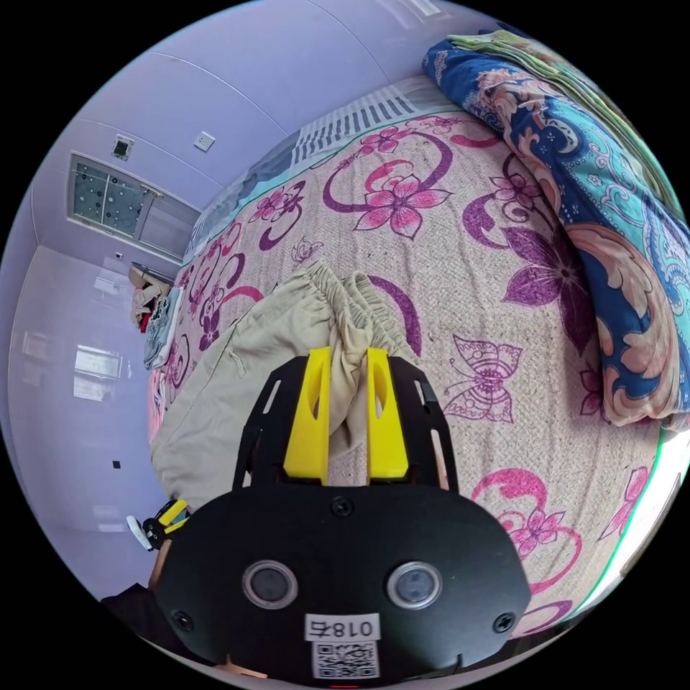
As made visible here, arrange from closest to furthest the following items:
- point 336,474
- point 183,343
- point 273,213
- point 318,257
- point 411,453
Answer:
point 411,453, point 336,474, point 318,257, point 273,213, point 183,343

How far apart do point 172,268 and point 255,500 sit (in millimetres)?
2670

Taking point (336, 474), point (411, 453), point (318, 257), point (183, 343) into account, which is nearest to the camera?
point (411, 453)

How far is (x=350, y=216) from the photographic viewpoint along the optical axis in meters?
0.29

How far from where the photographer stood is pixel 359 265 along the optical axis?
10.32 inches

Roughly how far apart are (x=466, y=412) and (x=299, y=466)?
174mm

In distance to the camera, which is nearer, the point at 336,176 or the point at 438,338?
the point at 438,338

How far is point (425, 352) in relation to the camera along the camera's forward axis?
0.20 meters

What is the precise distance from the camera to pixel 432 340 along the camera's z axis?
0.20m

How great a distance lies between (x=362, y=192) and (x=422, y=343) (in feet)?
0.95

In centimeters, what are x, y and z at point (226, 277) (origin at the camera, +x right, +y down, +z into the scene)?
(-32.8, -20.2, 47.4)

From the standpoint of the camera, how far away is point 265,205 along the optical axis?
47.8 centimetres

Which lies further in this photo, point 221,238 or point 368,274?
point 221,238

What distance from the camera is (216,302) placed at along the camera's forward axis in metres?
0.48

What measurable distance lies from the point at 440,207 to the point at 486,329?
0.576 ft

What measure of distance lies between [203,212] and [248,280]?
4.303 feet

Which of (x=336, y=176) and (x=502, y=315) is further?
(x=336, y=176)

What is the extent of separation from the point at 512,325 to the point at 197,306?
2.618 feet

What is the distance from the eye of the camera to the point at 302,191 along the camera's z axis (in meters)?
0.39

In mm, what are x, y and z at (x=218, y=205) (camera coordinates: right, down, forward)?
(-745, -841, 848)

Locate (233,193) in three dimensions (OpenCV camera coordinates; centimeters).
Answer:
(-59.0, -81.7, 76.0)

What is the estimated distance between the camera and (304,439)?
0.224 ft

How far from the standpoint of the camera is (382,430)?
7.2cm
